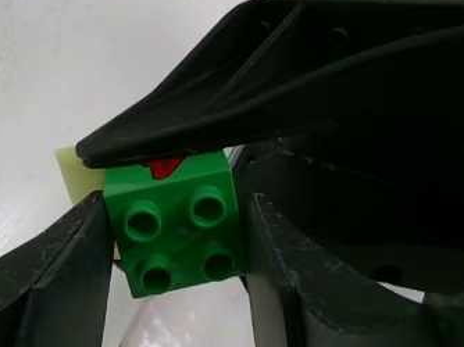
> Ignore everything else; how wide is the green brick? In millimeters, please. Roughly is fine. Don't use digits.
thirty-two millimetres
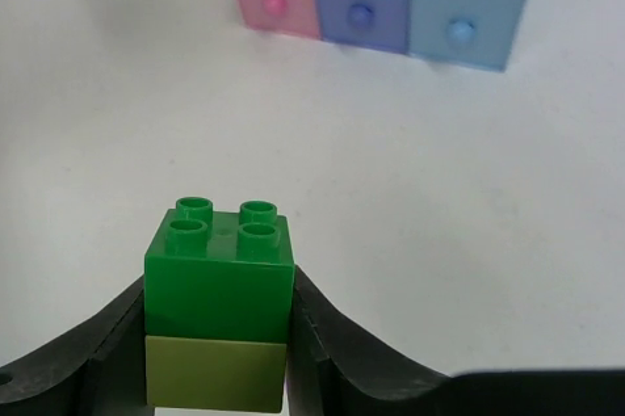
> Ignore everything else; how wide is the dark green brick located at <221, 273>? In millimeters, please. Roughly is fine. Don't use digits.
thirty-two millimetres
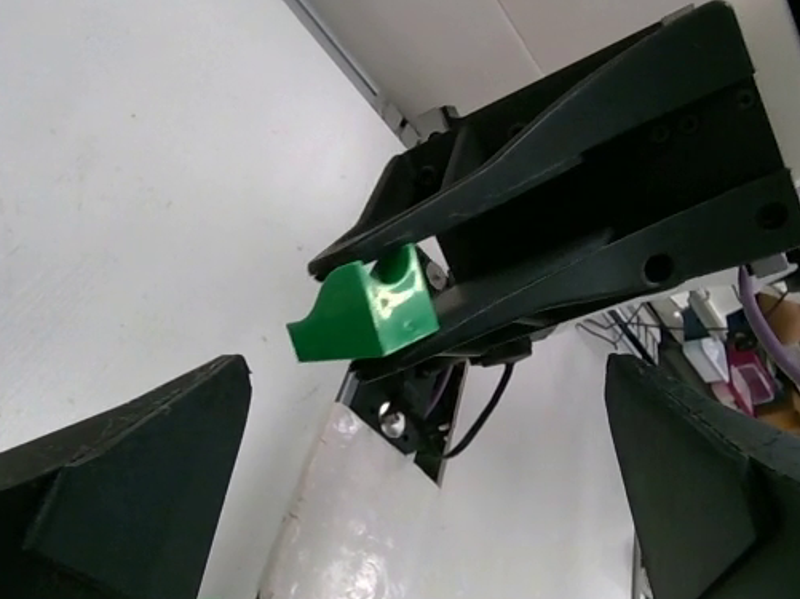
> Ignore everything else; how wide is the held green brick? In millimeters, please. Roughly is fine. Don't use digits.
nineteen millimetres
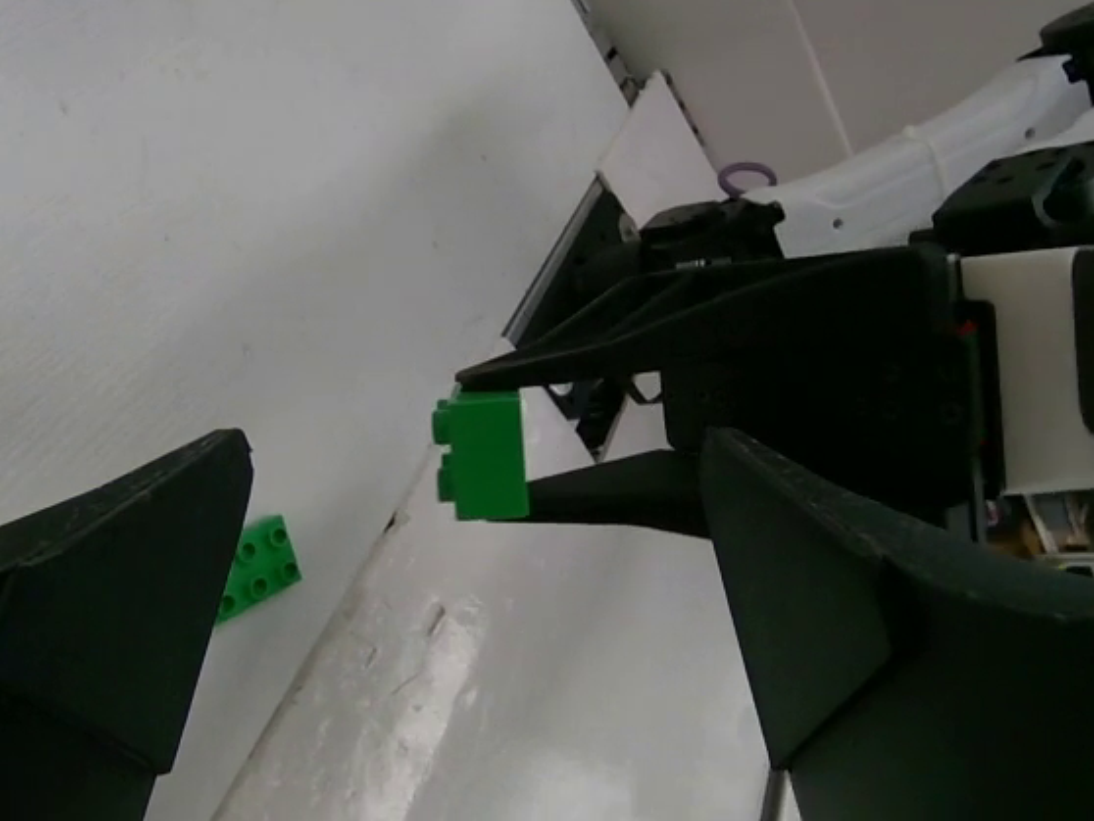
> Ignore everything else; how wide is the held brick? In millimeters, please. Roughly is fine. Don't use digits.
twenty-one millimetres
